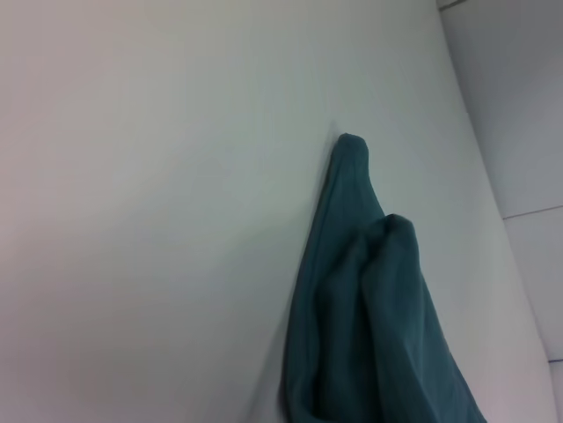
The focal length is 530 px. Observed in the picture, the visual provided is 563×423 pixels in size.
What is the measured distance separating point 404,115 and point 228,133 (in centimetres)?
30.5

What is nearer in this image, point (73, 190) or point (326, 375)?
point (73, 190)

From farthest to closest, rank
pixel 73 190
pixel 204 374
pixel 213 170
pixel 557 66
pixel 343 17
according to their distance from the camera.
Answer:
pixel 557 66 > pixel 343 17 > pixel 213 170 > pixel 204 374 > pixel 73 190

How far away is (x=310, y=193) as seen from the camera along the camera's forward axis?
0.264 m

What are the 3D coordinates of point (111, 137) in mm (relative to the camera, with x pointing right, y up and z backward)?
(-46, 22, -151)

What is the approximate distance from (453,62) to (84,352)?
0.812 metres

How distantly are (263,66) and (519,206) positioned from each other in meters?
0.811

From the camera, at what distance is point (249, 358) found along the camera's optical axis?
0.612 feet

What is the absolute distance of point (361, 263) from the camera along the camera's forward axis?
0.256m

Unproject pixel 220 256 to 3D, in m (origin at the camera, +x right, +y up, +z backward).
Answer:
(-0.019, -0.014, -0.184)

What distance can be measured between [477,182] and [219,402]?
695mm

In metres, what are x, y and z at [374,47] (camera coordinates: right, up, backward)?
(0.081, 0.137, -0.439)

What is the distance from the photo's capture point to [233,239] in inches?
7.64

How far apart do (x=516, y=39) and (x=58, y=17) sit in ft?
2.595

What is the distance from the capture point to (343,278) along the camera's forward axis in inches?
9.45

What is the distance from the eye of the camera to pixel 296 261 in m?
0.235

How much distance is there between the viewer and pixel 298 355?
0.693 feet

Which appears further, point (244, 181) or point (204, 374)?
point (244, 181)

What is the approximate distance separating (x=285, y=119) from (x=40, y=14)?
0.136 m

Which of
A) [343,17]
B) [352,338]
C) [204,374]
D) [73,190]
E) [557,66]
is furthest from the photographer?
[557,66]

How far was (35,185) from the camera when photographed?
0.126 meters

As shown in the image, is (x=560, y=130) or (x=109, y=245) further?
(x=560, y=130)

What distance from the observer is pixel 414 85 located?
0.544 meters
